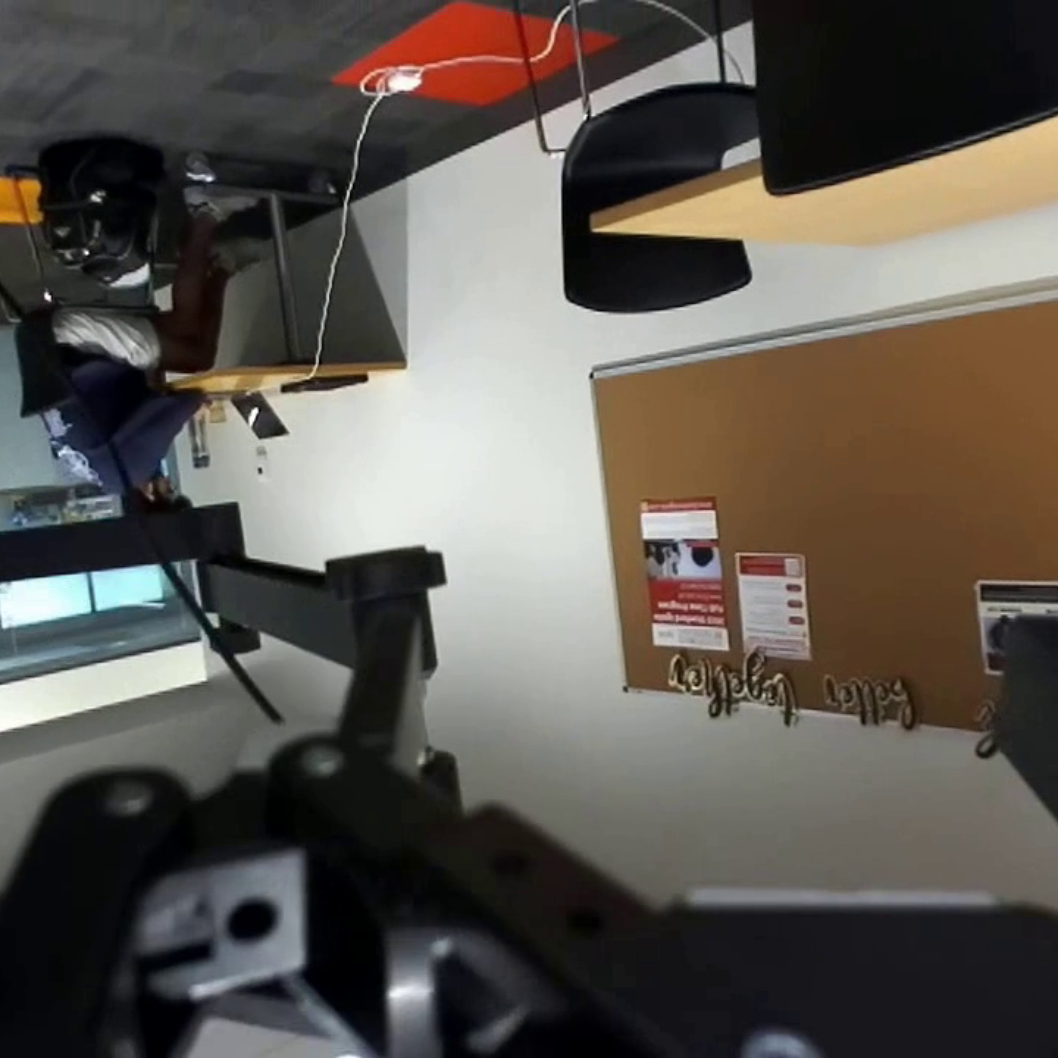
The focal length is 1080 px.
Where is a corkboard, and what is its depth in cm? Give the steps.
Pixel: (1041, 443)
Opposite edges: (936, 322), (962, 727)
Size in the image = sqrt((962 - 936)**2 + (727 - 322)**2) = 406 px
Real size ~ 95.5 cm
Distance from the camera = focal length * real size / size in the image = 1080 * 95.5 / 406 = 254.0 cm
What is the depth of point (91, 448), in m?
3.87
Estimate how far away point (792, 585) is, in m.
2.89
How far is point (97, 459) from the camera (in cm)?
388.7
